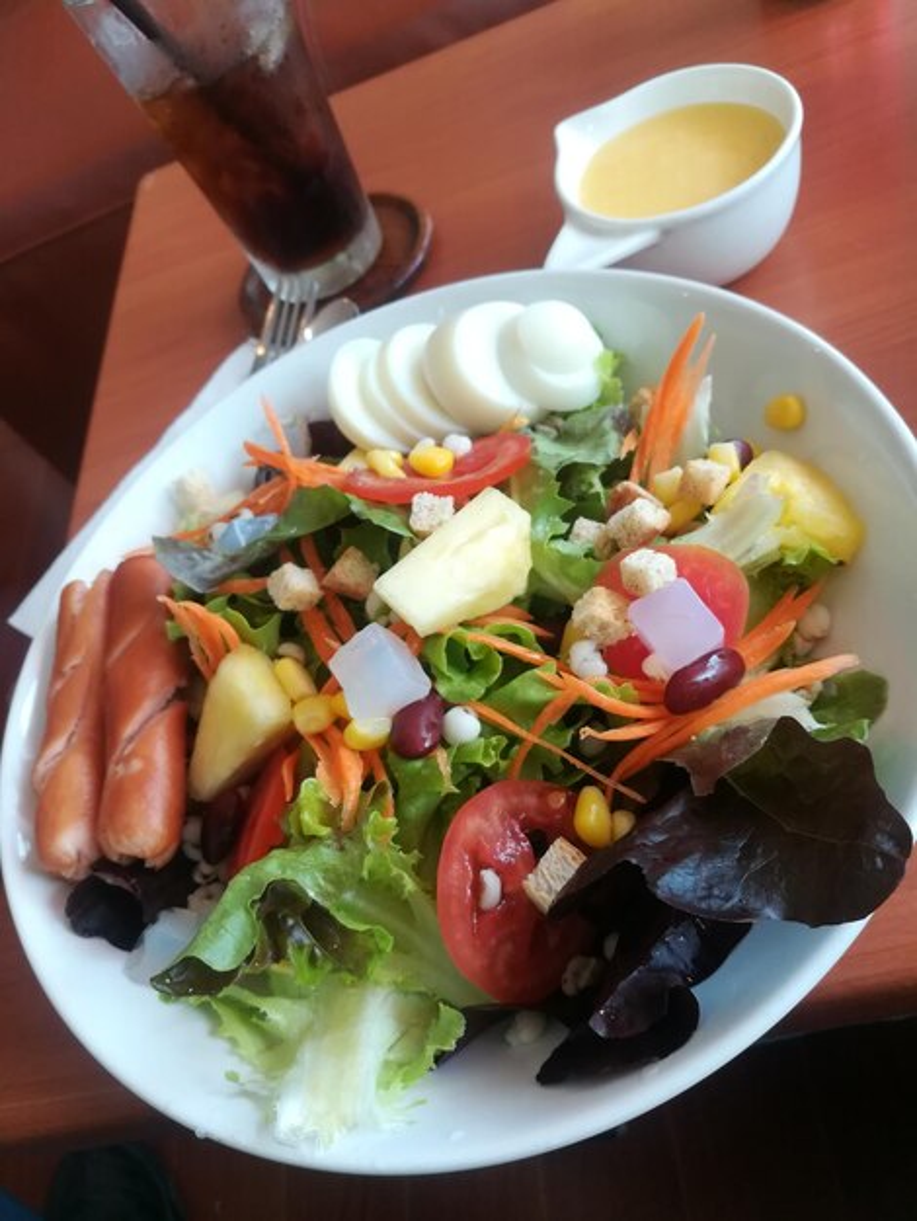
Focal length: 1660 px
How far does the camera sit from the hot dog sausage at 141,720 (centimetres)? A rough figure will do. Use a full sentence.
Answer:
In this image, the depth of the hot dog sausage at 141,720 is roughly 48 centimetres.
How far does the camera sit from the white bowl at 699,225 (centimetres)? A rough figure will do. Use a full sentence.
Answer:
In this image, the depth of the white bowl at 699,225 is roughly 53 centimetres.
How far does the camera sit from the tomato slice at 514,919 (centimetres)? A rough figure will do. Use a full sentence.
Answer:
In this image, the depth of the tomato slice at 514,919 is roughly 43 centimetres.
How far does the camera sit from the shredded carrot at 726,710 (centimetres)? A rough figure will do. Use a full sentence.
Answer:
In this image, the depth of the shredded carrot at 726,710 is roughly 44 centimetres.
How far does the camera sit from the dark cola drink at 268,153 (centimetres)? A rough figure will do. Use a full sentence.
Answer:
In this image, the depth of the dark cola drink at 268,153 is roughly 58 centimetres.
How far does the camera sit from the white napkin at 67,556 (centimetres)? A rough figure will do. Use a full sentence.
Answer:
In this image, the depth of the white napkin at 67,556 is roughly 58 centimetres.
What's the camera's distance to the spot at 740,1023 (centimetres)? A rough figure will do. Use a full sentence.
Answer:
From where the picture was taken, the spot at 740,1023 is about 39 centimetres away.
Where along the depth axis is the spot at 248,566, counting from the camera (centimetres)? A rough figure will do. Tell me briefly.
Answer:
The depth at the spot at 248,566 is 51 centimetres.
